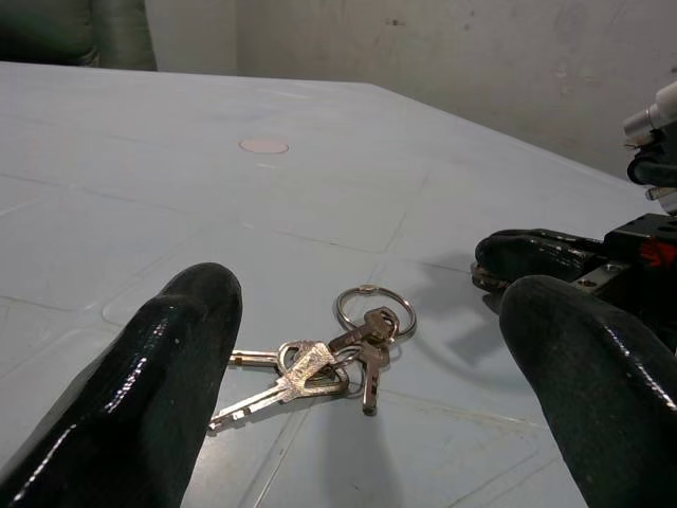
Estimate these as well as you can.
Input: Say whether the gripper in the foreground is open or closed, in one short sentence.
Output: The gripper's two dark fingers are apart, so it is open.
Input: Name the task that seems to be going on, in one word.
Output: Grasping
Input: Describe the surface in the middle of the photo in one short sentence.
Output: It is a pale, smooth tabletop with faint lines and marks on it.
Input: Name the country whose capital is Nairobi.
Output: Kenya
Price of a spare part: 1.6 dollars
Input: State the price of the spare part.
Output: 1.6 dollars
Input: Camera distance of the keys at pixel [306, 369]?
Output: 17.8cm
